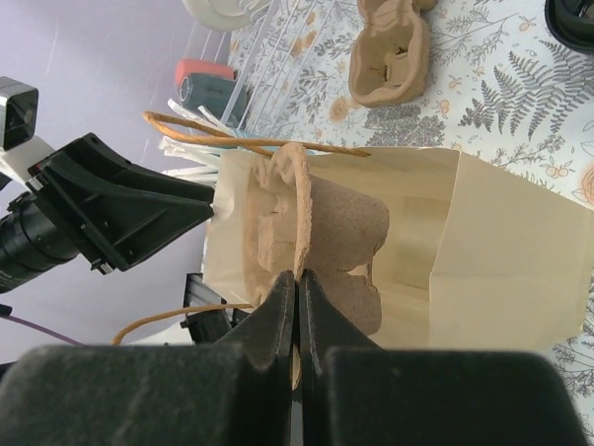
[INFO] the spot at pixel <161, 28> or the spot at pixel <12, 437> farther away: the spot at pixel <161, 28>
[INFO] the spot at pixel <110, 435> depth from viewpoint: 2.9 cm
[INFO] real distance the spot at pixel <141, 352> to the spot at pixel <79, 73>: 86.6 cm
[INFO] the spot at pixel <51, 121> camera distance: 72.1 cm
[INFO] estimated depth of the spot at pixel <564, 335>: 30.8 cm
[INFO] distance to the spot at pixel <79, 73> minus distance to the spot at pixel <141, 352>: 70.9 cm
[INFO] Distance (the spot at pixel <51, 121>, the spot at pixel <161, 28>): 30.1 cm
